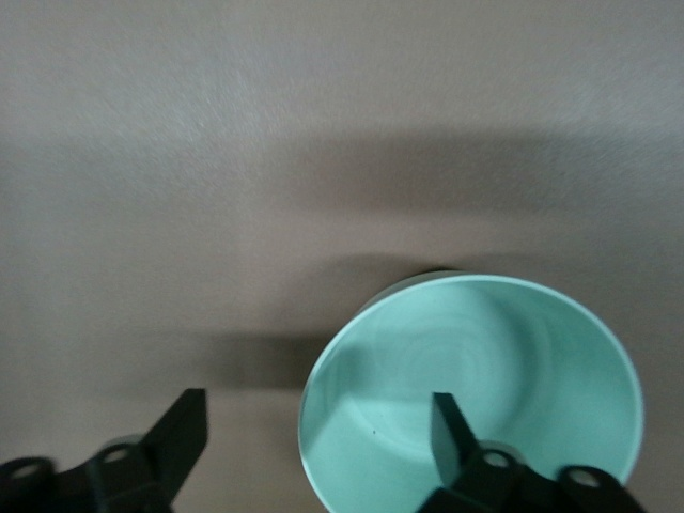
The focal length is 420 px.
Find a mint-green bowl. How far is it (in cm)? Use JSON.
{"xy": [542, 382], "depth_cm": 18.3}
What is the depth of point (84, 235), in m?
0.177
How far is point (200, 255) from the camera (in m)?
0.177
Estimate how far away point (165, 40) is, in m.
0.156
